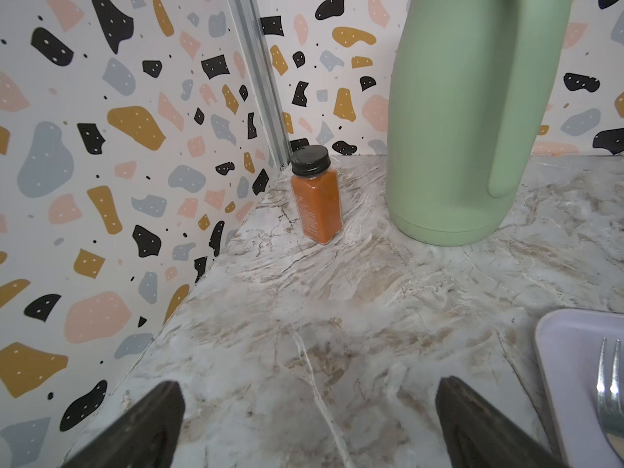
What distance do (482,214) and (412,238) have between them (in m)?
0.076

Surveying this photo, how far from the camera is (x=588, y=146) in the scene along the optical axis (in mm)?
366

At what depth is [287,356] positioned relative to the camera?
0.239 meters

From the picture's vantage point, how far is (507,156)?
0.566ft

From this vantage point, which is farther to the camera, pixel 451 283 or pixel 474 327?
pixel 451 283

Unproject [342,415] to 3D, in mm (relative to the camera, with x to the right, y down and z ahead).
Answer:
(23, 131, 198)

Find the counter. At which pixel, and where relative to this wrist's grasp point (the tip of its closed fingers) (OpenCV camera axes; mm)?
[305, 304], offset (-7, 17, 180)

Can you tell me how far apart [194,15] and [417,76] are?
321mm

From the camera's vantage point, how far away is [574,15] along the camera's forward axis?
30.4 cm

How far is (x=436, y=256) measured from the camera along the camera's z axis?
0.930ft

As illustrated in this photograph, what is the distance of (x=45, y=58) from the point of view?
0.229 m

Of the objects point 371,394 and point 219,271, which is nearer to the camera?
point 371,394

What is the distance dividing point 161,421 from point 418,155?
0.244 m

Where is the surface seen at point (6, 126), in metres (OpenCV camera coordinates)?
(-0.246, -0.081, 0.212)

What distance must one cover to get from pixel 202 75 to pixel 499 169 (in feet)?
1.248

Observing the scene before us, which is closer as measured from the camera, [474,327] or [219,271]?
[474,327]

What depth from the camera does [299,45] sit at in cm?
43.0

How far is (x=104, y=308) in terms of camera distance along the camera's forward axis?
284mm
